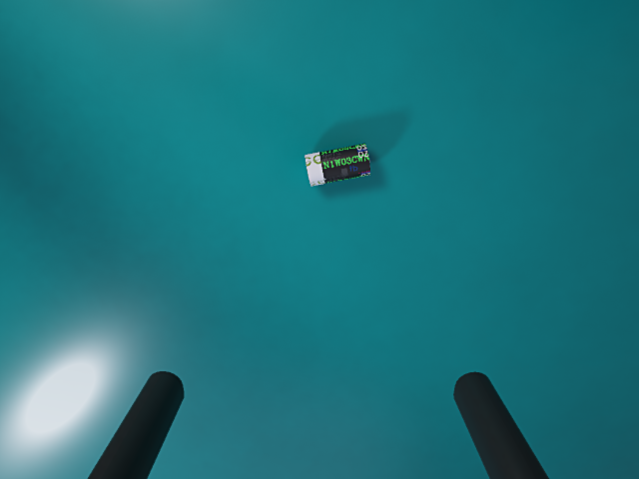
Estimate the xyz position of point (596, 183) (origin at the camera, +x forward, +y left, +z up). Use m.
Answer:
(0.321, -0.242, 0.049)

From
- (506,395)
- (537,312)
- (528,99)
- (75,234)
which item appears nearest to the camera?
(528,99)

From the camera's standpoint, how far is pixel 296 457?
43.3cm

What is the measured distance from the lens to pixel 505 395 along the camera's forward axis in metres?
0.40

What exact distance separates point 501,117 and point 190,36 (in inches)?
10.10

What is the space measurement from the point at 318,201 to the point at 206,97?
125 millimetres

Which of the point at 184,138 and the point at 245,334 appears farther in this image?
the point at 245,334

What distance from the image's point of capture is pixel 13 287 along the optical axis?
0.36 metres

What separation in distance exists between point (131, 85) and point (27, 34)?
82mm

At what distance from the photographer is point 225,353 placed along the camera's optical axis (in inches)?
15.07

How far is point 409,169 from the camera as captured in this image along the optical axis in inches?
12.47

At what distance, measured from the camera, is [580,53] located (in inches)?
11.25

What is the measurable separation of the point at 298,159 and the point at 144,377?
0.29 meters

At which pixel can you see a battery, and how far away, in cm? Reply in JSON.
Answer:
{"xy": [337, 165], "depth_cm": 29.0}

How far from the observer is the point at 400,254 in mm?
344

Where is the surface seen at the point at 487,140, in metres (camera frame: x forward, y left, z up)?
(0.308, -0.141, 0.084)

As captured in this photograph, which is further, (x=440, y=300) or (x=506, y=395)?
(x=506, y=395)

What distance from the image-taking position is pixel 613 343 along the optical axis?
14.87 inches
